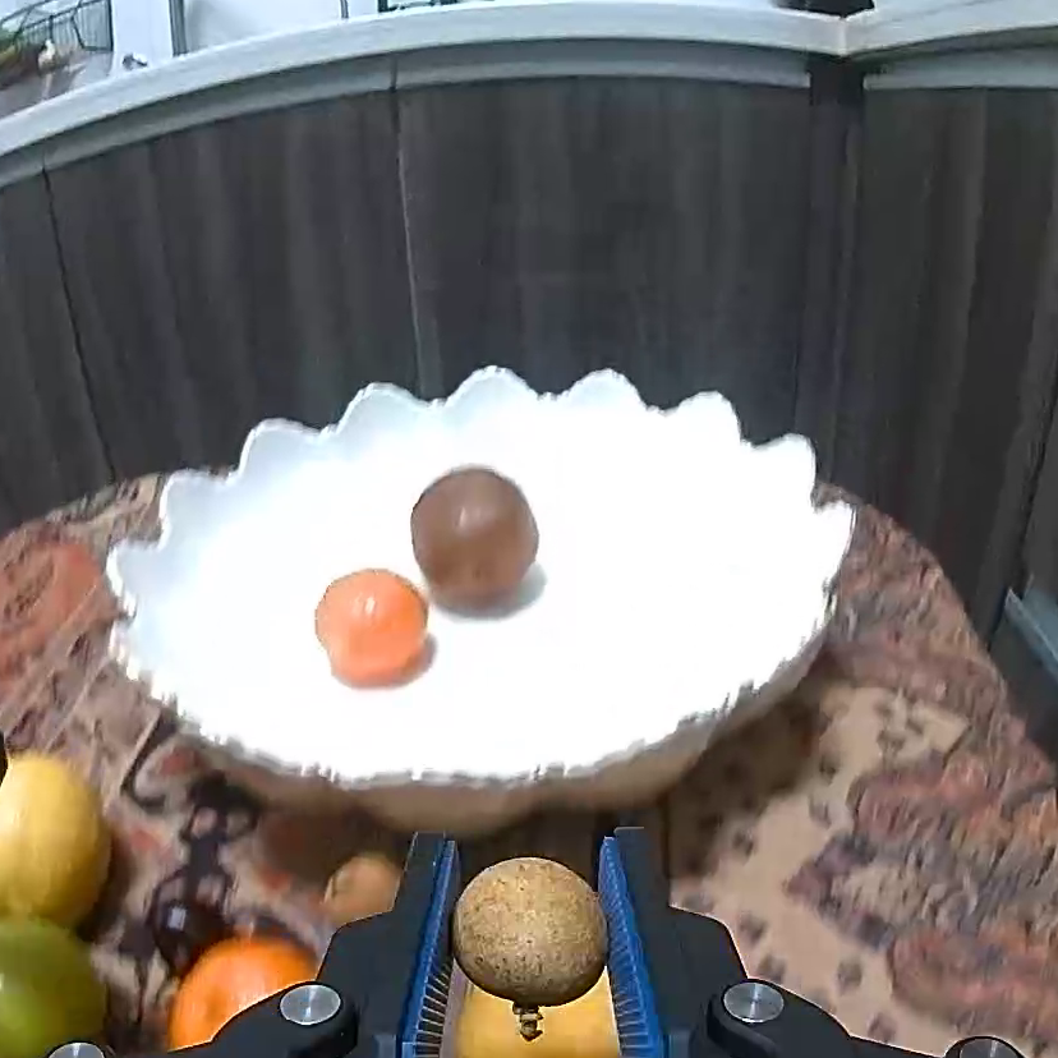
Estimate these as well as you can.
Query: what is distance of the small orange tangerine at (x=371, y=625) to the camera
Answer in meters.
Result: 0.288 meters
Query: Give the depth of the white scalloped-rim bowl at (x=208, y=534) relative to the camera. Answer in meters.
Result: 0.332 meters
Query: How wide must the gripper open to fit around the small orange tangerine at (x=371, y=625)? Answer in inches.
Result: 1.7 inches
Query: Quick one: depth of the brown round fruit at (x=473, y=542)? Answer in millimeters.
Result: 316 millimeters
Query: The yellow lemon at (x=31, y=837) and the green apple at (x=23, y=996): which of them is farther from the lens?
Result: the yellow lemon
